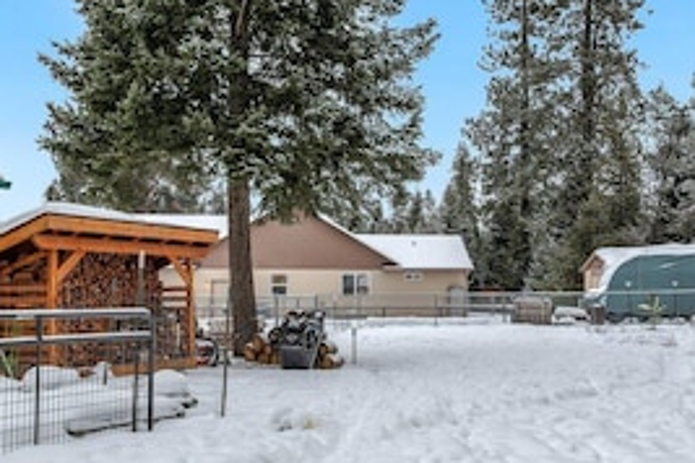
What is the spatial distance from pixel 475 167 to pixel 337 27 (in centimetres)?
3132

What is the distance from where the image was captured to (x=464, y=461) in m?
6.11

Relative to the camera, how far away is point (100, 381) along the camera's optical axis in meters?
8.08

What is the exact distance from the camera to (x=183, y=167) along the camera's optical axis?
41.1 feet

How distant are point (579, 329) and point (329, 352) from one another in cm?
1286

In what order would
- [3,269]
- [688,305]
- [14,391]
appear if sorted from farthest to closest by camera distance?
[688,305], [3,269], [14,391]

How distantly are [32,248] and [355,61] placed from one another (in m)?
5.94

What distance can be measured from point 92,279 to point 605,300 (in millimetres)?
20105

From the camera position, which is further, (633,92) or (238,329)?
(633,92)

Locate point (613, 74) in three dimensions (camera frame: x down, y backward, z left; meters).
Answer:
(-7.79, -36.20, -13.29)

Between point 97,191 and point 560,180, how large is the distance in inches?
1094

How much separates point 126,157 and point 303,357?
4.31 meters

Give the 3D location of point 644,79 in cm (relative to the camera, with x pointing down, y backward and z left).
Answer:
(-771, -3680, -1516)

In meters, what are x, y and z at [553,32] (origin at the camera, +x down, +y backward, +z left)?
(-10.06, -37.47, -10.58)

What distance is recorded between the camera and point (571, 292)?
31.8 meters

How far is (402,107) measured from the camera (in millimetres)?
13423

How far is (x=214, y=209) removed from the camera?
54844mm

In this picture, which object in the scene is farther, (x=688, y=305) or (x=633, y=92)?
(x=633, y=92)

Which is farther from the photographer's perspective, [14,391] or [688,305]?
[688,305]

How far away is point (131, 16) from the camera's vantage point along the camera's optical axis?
38.0ft

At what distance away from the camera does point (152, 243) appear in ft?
40.4

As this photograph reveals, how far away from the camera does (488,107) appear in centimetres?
3945

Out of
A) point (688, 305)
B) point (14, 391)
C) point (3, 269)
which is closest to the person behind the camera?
point (14, 391)
